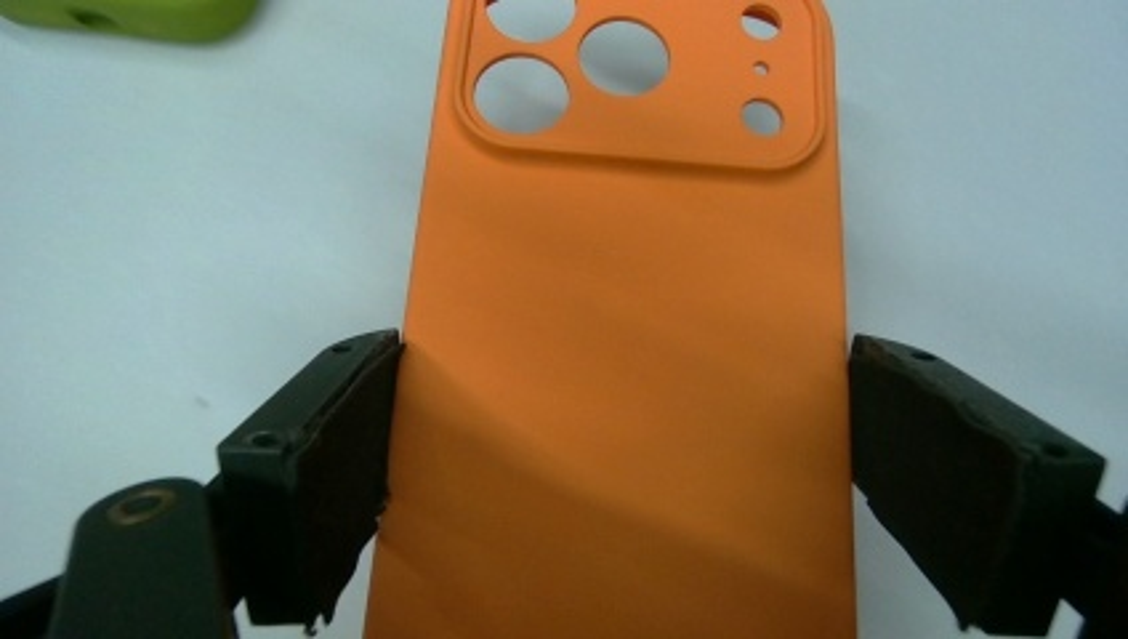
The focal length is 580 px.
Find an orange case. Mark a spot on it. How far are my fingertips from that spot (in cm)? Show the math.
Where the fingertips would meet: pixel (609, 364), depth ≈ 11.2 cm
Orange case: pixel (621, 504), depth ≈ 8.3 cm
Forward = object depth - fingertip depth = 8.3 - 11.2 = -2.9 cm
Right of the fingertips ≈ -0.1 cm
Down from the fingertips ≈ 1.8 cm
Distance = √(forward² + right² + down²) = √((-2.9)² + (-0.1)² + 1.8²) = 3.4 cm
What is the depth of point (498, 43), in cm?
9.5
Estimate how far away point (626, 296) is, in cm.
8.9
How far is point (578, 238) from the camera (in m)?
0.090
